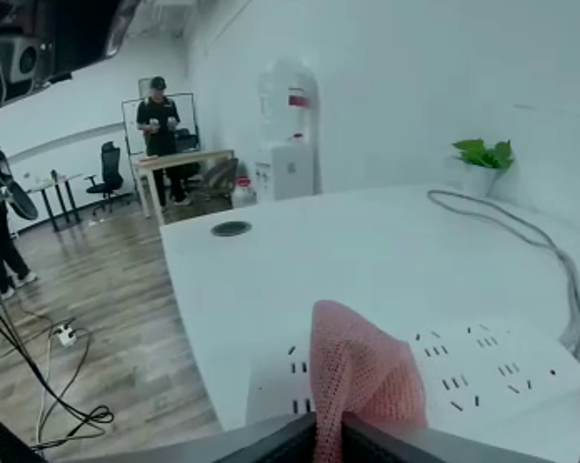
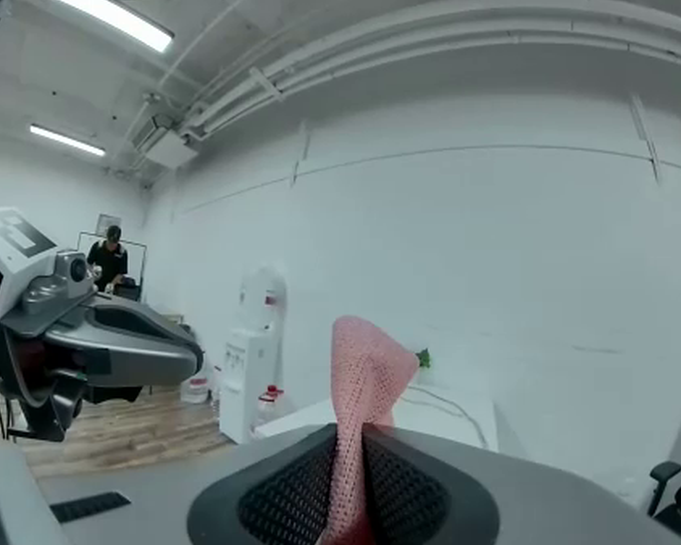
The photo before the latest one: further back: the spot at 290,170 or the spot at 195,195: spot at 195,195
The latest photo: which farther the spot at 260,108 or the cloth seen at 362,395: spot at 260,108
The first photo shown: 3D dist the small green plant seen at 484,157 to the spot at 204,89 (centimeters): 425
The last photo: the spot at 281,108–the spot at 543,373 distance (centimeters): 323
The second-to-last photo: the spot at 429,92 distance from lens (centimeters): 85
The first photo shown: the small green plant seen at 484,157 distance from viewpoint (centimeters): 64
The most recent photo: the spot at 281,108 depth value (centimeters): 248
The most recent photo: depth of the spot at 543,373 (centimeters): 90
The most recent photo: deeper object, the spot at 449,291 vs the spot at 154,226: spot at 154,226
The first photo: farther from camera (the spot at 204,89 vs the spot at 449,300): spot at 204,89
